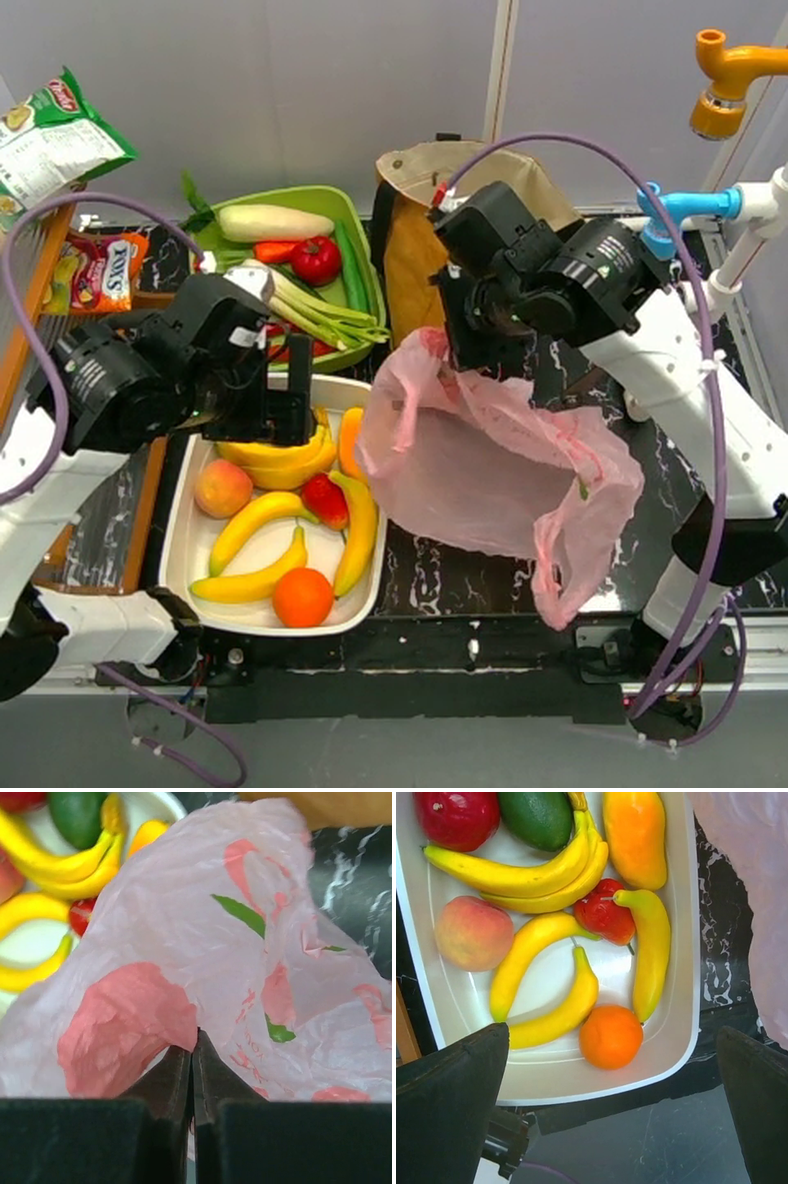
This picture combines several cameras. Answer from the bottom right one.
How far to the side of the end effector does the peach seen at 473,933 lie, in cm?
13.1 cm to the left
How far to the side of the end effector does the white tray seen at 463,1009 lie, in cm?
17.2 cm to the left
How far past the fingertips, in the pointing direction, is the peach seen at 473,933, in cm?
16.9 cm
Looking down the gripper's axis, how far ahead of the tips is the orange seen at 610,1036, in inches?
5.1 in
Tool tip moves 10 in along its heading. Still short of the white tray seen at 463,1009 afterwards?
No
